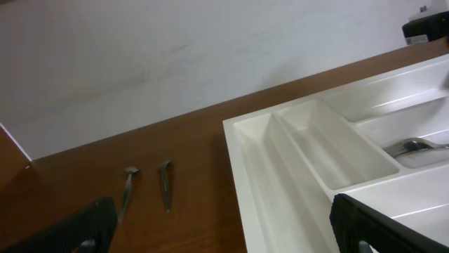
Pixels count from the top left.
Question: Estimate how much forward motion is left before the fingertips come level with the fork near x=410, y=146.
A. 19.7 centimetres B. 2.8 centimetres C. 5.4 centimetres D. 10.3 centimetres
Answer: A.

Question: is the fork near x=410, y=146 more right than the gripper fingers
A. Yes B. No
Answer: A.

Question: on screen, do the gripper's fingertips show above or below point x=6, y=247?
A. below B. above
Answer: B.

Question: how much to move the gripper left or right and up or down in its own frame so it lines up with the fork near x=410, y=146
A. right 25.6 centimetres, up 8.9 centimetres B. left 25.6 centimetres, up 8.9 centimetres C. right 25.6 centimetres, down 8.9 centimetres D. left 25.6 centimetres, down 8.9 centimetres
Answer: C.

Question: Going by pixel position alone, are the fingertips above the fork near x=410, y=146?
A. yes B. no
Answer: B.

